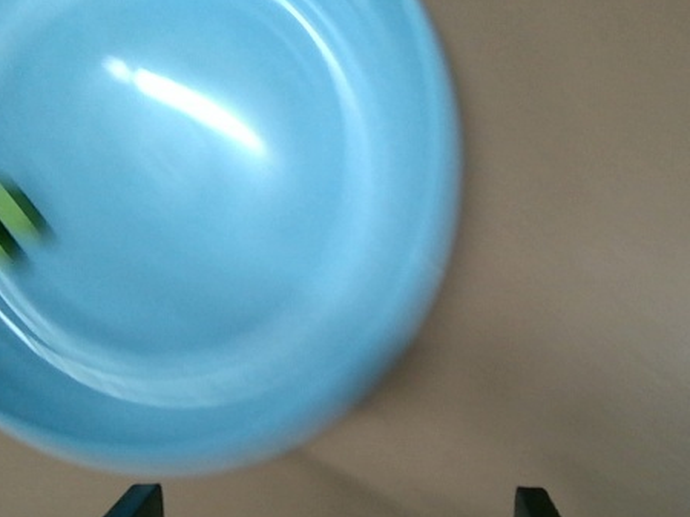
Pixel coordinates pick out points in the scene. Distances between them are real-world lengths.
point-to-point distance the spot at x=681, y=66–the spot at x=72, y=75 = 20.5 centimeters
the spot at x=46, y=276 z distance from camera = 21.6 centimeters
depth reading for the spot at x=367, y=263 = 19.3 centimeters
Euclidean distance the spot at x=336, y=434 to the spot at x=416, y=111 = 11.5 centimeters
